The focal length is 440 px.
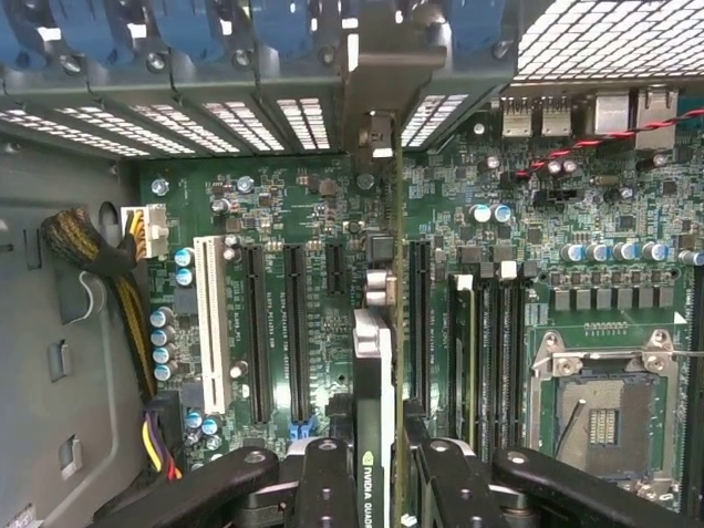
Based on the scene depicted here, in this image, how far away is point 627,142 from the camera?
0.620 ft

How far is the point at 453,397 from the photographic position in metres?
0.223

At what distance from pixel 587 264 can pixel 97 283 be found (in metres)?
0.227

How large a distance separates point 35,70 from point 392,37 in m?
0.084

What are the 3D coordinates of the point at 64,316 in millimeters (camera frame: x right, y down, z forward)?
(-110, 20, 165)

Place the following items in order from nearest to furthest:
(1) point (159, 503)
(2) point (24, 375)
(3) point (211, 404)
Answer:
(1) point (159, 503) < (2) point (24, 375) < (3) point (211, 404)

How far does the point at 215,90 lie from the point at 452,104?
0.068 m

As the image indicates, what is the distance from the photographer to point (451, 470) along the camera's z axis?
0.095 metres

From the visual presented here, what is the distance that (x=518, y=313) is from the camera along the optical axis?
0.217 metres

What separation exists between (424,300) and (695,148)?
154 millimetres

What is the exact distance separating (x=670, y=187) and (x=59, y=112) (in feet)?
0.845

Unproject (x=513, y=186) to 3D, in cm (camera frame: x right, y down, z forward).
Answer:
(7.9, -3.8, 21.5)

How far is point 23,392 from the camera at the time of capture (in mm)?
144

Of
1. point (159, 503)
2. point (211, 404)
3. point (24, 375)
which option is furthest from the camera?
point (211, 404)

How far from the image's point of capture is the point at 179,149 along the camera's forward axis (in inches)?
7.47

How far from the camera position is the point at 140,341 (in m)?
0.211

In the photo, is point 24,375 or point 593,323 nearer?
point 24,375

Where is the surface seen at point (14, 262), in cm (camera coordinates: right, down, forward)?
(-11.1, 0.0, 14.2)

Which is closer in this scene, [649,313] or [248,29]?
[248,29]

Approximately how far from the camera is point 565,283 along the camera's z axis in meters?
0.220

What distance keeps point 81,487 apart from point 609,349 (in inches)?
9.89

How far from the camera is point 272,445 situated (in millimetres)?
227

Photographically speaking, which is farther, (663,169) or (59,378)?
(663,169)
